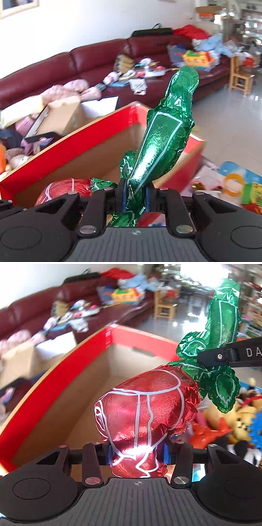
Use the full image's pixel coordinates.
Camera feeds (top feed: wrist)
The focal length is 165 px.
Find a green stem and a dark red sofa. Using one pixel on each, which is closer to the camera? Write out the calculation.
Green stem: at (161, 140), depth ≈ 10.6 cm
Dark red sofa: at (92, 57), depth ≈ 150.1 cm
Depths: 10.6 < 150.1
Closer to the camera: green stem
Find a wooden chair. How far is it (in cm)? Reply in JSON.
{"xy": [239, 75], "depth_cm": 206.7}
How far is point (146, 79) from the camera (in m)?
1.539
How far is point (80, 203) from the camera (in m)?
0.082
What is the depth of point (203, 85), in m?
1.818
